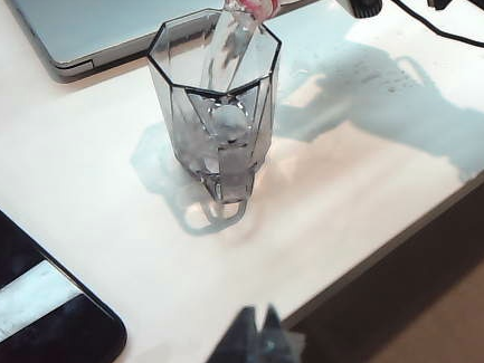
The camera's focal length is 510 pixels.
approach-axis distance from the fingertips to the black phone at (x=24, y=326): 12.5 cm
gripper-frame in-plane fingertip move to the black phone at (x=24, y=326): 14.8 cm left; 15.4 cm down
